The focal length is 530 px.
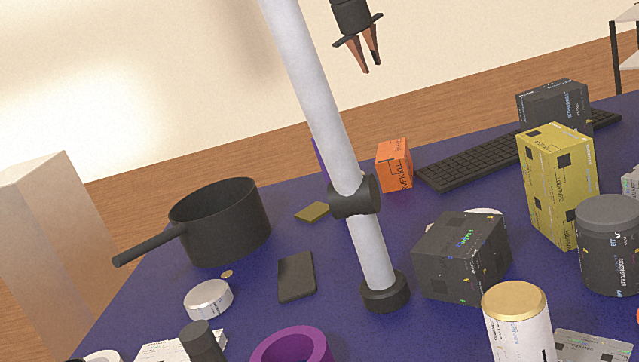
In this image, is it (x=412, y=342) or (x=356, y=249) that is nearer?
(x=412, y=342)

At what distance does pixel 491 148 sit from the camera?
116.5cm

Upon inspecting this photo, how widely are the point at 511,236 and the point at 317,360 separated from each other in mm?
401

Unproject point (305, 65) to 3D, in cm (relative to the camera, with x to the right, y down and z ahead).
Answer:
(-1.7, -13.8, 63.2)

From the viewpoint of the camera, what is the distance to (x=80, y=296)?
1999 mm

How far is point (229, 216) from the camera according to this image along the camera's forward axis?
107.0 centimetres

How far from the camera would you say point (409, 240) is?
96.1 centimetres

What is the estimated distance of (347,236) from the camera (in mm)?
1049

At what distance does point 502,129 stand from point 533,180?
1.654ft

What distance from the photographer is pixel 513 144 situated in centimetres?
115.1

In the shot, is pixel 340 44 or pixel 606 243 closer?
pixel 606 243

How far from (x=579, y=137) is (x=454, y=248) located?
237 millimetres

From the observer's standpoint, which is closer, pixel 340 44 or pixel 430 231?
pixel 430 231

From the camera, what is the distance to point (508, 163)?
3.598 feet

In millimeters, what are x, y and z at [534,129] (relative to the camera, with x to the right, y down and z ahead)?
(334, -80, 820)

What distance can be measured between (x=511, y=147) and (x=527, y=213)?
0.261 metres

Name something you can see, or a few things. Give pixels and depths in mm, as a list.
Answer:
- jar (609,243): 644 mm
- card (589,348): 622 mm
- tile (313,213): 1178 mm
- box (557,179): 749 mm

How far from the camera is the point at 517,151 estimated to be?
43.89 inches
